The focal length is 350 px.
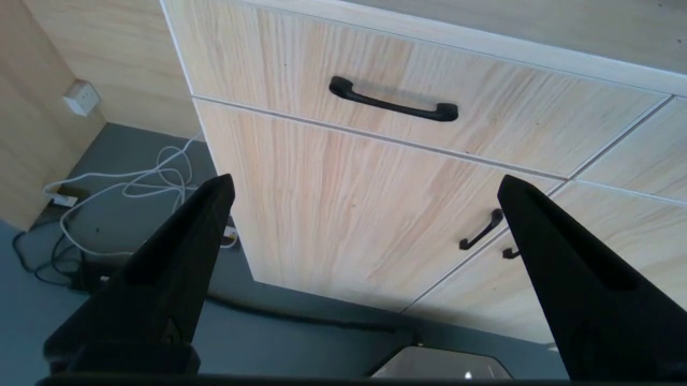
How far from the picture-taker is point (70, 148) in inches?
40.64

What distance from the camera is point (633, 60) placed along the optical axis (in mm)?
265

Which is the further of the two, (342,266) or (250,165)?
(342,266)

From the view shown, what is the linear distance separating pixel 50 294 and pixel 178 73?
652 mm

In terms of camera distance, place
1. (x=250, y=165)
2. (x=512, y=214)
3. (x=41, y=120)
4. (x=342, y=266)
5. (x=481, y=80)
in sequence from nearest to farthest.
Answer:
(x=512, y=214), (x=481, y=80), (x=250, y=165), (x=342, y=266), (x=41, y=120)

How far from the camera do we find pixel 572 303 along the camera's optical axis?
0.09 m

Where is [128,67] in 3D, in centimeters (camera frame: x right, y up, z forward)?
(-56.2, 33.7, 93.0)

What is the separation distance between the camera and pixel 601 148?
341mm

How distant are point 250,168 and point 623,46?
404 mm

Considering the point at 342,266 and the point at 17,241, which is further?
the point at 17,241

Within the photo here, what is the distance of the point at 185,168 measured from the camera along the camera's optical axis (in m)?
1.10

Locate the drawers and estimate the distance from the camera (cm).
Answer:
(429, 172), 42.2 cm

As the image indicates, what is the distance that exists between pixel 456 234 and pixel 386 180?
0.16 m

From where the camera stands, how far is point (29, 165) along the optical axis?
0.93 meters

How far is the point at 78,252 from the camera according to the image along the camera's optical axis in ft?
3.12

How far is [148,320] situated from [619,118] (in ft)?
1.24

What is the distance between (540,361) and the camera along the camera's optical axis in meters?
0.97

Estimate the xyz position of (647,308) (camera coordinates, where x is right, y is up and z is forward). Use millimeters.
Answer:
(66, -25, 77)
